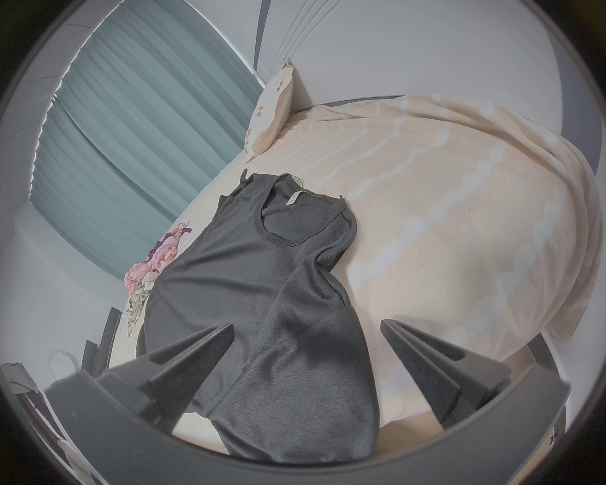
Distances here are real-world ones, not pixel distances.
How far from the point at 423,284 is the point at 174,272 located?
1.719ft

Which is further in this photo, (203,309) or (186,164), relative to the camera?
(186,164)

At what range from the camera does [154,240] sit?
60.85 inches

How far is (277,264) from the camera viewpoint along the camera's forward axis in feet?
0.562

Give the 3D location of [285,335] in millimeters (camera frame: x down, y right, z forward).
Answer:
(70, -13, 112)

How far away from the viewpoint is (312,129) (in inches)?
16.90

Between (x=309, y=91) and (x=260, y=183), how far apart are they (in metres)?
0.494

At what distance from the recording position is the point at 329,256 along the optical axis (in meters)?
0.133

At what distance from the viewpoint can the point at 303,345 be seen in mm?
104

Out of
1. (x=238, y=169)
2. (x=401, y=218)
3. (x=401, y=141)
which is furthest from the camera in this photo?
(x=238, y=169)

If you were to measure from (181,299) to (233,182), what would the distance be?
1.467ft

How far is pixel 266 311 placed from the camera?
0.474 ft

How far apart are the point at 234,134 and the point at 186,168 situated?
57.8 centimetres

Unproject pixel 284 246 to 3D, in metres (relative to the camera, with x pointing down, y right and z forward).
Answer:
(0.005, -0.020, 0.183)

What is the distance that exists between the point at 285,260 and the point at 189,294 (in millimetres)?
232

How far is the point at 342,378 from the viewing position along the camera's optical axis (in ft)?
0.262

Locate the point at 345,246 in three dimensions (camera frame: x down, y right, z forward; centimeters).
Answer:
(0.3, 3.6, 13.5)

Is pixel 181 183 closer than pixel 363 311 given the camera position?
No

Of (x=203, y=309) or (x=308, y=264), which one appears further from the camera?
(x=203, y=309)

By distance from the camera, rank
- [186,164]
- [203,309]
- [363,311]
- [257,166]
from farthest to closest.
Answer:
[186,164] → [257,166] → [203,309] → [363,311]

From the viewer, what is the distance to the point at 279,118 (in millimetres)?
547

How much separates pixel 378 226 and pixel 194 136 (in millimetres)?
1768

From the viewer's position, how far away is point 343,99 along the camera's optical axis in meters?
0.373
